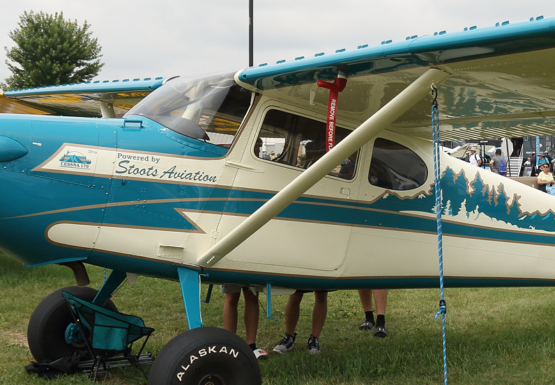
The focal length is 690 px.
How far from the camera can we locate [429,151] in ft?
21.5

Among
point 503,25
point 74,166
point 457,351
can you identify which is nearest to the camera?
point 503,25

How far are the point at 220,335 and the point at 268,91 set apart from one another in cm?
193

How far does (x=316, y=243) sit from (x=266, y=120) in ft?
3.65

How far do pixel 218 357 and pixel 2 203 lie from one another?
1792mm

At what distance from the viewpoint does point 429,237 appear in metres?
6.28

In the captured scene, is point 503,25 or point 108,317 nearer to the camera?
point 503,25

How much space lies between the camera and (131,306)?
9.56 metres

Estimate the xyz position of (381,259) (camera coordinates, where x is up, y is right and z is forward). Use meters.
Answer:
(-0.60, 0.93, 6.11)

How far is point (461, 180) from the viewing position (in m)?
6.49

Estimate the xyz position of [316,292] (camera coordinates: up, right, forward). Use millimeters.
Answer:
(-1038, 404, 7095)

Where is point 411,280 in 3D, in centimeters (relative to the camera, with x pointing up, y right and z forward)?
(-81, 124, 630)

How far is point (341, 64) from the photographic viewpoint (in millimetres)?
4913

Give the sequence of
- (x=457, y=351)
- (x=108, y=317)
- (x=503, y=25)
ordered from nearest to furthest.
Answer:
(x=503, y=25) < (x=108, y=317) < (x=457, y=351)

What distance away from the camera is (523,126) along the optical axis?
22.2 feet

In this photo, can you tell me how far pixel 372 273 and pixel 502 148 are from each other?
3308 cm

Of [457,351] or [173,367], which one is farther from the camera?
[457,351]

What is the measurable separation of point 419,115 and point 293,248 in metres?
1.62

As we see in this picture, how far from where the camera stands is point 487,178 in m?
6.66

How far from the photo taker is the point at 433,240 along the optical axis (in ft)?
20.6

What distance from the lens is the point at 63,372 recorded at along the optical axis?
6168 mm

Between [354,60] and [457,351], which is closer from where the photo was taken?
[354,60]

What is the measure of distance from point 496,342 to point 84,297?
14.2 feet
